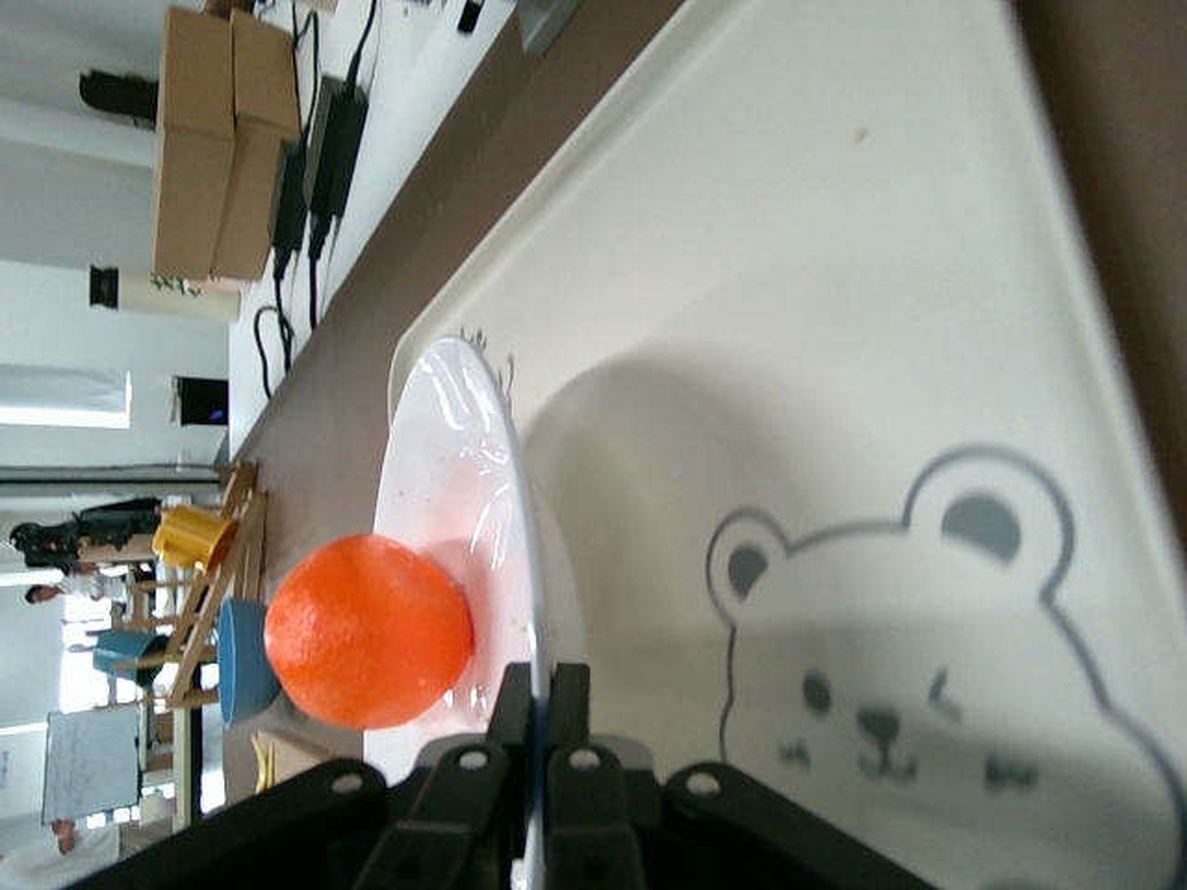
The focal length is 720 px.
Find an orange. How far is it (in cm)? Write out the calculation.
Position in the image: (368, 635)
Opposite edges: (293, 698), (438, 568)
Size in the image = sqrt((438 - 293)^2 + (698 - 568)^2) = 195 px
Actual size: about 6.4 cm
Depth = focal length * actual size / size in the image = 720 * 6.4 / 195 = 23.6 cm
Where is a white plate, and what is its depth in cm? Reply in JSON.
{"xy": [455, 501], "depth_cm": 26.3}
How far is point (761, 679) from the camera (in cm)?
19.4
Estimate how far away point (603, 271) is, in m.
0.26
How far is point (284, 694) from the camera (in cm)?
73.7
